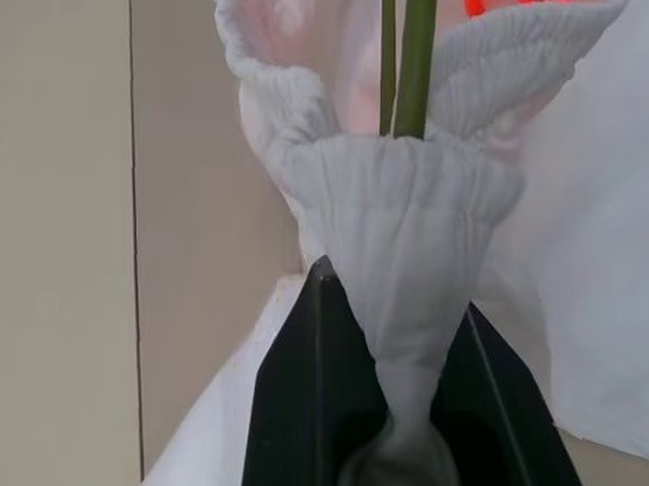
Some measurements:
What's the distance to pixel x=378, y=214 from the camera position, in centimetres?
6.1 centimetres.
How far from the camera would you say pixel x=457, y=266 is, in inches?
2.4 inches.
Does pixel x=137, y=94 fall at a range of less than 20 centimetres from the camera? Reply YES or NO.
NO.
